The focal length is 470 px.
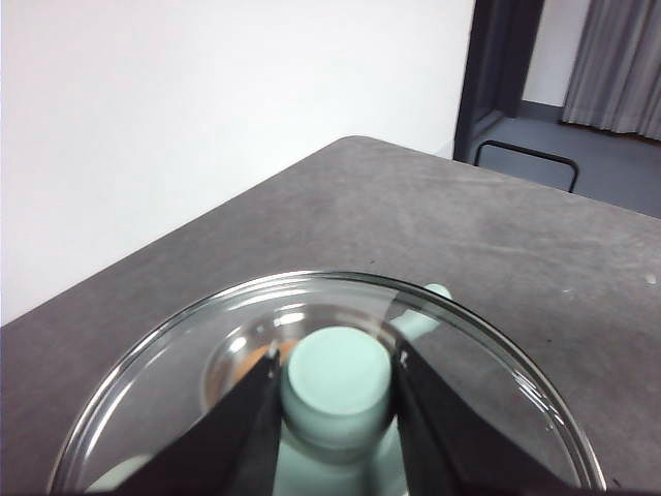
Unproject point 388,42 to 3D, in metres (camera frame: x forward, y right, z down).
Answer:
(1.041, 0.112, -0.455)

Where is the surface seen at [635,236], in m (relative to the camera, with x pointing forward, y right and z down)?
(0.720, 0.454, -0.019)

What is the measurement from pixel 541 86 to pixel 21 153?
3.360 metres

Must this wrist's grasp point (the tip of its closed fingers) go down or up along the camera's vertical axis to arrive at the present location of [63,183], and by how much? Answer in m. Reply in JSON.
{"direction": "up", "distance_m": 0.107}

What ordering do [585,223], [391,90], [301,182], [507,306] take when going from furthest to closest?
[391,90] → [301,182] → [585,223] → [507,306]

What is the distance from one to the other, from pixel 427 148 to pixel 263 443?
1.390 metres

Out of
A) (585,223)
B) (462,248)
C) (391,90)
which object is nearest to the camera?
(462,248)

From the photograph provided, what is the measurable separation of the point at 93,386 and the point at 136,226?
9.87 inches

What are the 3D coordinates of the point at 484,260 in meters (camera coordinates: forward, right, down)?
(0.667, 0.208, 0.018)

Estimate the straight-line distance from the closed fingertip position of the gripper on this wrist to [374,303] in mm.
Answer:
70

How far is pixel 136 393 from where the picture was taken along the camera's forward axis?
0.526 ft

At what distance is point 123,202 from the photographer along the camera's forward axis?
0.632m

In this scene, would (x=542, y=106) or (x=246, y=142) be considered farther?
(x=542, y=106)

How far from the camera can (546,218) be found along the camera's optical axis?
0.757m

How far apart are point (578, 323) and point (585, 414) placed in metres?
0.134

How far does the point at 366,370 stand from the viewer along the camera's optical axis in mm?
112

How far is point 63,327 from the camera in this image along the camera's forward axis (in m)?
0.552

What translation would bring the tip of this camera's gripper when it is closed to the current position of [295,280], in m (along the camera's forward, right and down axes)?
(0.071, -0.019, -0.016)

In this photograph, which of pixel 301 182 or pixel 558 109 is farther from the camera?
pixel 558 109

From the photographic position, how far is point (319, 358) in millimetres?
114

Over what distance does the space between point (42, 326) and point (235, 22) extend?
48.2cm

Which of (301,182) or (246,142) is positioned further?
(301,182)

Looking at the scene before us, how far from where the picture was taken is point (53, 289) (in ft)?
1.948

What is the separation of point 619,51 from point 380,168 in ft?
8.863

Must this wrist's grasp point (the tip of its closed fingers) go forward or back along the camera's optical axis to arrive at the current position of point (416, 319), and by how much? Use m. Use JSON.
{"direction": "forward", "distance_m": 0.065}

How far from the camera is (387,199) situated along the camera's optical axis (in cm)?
80.0

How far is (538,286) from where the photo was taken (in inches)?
24.58
